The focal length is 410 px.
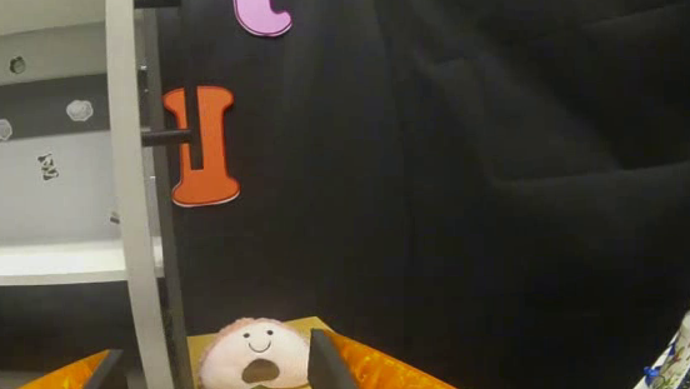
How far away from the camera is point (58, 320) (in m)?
0.614

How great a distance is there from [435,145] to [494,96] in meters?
0.232

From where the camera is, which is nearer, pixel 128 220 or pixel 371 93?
pixel 128 220

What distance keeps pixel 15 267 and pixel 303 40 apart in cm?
91.3

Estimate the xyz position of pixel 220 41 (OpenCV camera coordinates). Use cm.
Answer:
(-29.3, -44.1, 90.8)

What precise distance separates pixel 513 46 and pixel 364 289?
833 millimetres

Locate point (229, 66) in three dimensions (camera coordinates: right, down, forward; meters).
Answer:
(-0.275, -0.365, 0.923)

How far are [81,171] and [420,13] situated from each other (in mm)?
989

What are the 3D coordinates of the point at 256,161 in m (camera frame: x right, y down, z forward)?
(-0.219, -0.092, 0.976)

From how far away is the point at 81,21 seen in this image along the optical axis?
0.556m

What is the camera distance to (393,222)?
115.7 cm

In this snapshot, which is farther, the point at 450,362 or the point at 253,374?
the point at 450,362

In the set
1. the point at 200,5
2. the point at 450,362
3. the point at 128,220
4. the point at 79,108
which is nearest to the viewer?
the point at 128,220

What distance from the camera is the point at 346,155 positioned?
3.536 ft

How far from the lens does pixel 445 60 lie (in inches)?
39.61

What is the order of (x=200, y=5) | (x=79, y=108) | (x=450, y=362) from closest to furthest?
(x=79, y=108) < (x=200, y=5) < (x=450, y=362)

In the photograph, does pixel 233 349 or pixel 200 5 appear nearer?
pixel 233 349

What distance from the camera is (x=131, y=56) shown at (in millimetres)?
176

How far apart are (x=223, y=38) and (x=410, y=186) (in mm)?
694

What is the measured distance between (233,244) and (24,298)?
1.732ft

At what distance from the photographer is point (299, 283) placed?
1.066 metres

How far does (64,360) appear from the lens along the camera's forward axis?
1.572 feet

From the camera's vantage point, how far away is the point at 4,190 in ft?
1.864
